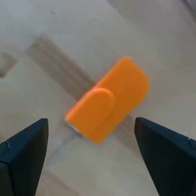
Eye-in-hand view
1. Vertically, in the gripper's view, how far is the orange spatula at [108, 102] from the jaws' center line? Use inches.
Up 0.4 inches
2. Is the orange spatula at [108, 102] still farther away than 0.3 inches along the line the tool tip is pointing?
Yep
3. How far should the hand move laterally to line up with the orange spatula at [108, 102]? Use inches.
Right 0.4 inches
